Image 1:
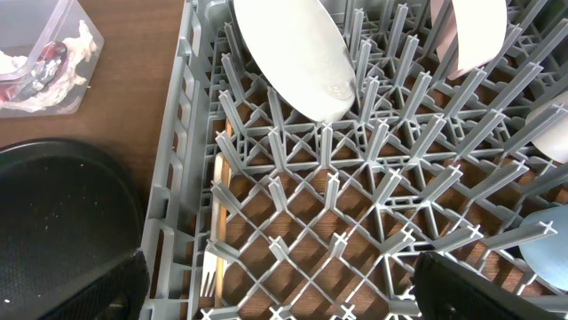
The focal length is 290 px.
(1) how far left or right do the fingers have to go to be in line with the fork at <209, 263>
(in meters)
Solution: left 0.078 m
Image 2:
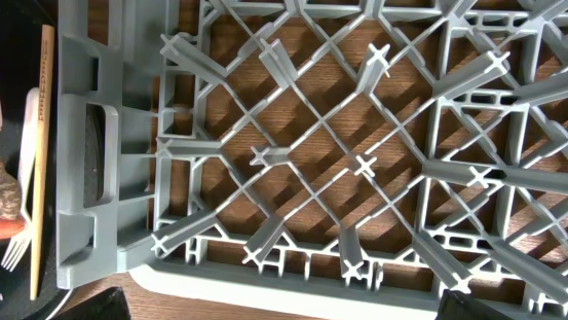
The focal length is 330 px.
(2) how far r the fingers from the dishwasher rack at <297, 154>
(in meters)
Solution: around 0.176 m
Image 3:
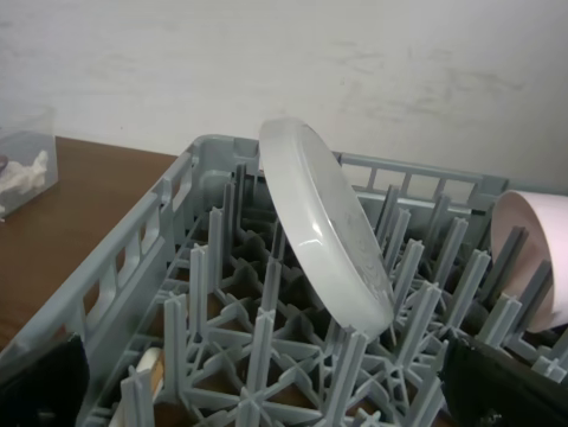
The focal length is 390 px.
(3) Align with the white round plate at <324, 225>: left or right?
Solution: right
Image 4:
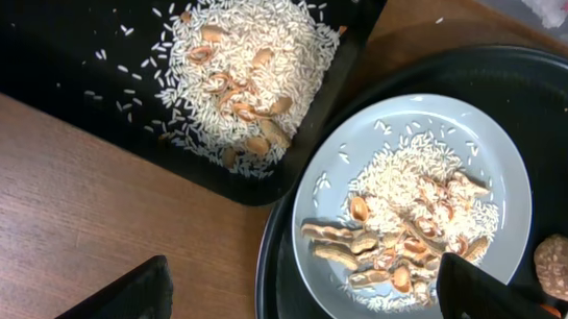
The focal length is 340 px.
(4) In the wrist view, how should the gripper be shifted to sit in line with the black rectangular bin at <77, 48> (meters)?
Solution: left 0.152 m, up 0.037 m
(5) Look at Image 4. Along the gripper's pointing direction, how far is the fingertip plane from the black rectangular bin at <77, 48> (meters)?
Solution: around 0.159 m
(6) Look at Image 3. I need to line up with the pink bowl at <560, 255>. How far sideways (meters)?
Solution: right 0.212 m
